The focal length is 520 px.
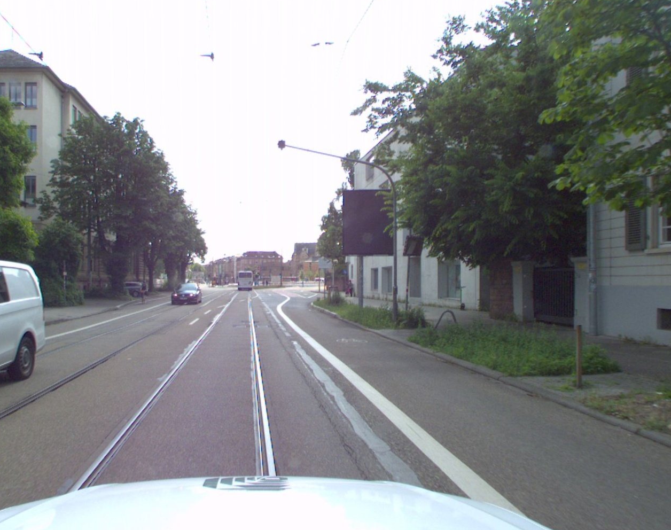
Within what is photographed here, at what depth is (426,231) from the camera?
20.6 m

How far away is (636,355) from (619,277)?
343 centimetres

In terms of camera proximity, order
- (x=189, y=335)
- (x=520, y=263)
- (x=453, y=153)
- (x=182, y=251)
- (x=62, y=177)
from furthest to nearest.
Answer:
(x=182, y=251), (x=62, y=177), (x=520, y=263), (x=453, y=153), (x=189, y=335)

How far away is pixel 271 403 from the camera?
21.1 ft

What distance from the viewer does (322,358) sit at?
10490 millimetres

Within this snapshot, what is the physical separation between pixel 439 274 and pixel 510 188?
672 inches

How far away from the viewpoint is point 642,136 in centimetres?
632

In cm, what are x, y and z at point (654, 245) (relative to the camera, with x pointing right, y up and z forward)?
(695, 40, 1331)

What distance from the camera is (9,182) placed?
699 inches

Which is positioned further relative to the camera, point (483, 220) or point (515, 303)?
point (515, 303)

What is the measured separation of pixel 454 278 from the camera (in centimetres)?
3108

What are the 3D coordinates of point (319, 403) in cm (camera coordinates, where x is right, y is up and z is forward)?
(-26, -171, 647)

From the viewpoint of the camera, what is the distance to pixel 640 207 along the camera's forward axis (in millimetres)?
7214

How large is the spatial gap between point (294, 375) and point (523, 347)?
506 cm

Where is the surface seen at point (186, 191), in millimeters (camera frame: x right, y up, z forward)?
(-17763, 8489, 58539)

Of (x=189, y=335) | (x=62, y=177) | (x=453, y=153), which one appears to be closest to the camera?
(x=189, y=335)

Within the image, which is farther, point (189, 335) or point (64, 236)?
point (64, 236)

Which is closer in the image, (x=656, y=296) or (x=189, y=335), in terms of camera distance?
(x=656, y=296)

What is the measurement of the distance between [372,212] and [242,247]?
53.7 m

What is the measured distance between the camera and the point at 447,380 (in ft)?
28.2

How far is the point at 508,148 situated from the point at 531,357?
8.73m

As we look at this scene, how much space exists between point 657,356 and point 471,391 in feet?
18.2

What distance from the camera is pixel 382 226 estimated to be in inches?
1001
